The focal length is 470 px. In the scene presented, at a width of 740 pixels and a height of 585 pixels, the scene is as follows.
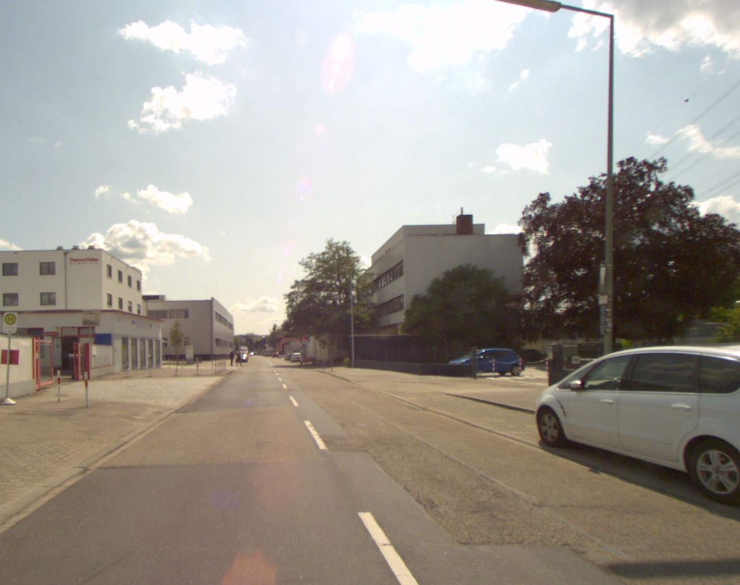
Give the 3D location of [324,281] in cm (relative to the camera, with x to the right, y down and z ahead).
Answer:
(-634, -132, 6254)

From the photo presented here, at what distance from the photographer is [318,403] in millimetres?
14300

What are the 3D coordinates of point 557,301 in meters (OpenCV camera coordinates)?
(13.96, 1.00, 41.82)

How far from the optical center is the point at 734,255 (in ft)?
115

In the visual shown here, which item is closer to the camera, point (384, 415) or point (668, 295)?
point (384, 415)

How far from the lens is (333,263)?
55119 mm

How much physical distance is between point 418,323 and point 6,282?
4665 centimetres

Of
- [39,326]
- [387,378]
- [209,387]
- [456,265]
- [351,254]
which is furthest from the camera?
[351,254]

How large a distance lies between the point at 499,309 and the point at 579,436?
4173 cm

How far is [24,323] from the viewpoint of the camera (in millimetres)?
29484

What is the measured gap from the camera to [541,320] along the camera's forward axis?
41.8 metres

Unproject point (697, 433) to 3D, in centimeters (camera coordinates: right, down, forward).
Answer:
(332, 153, 573)

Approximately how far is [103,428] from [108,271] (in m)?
50.1

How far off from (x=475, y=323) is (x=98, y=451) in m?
39.3

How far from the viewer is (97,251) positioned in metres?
50.7

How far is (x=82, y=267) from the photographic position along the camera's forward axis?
5010 cm

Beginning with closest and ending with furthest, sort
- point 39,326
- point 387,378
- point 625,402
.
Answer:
point 625,402
point 387,378
point 39,326

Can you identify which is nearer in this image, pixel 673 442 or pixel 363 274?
pixel 673 442

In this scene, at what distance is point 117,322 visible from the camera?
31227 millimetres

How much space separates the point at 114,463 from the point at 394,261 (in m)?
46.6

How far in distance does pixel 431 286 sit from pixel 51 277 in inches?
1670

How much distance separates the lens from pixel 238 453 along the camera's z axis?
7.25m

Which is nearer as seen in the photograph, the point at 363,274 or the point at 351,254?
the point at 351,254
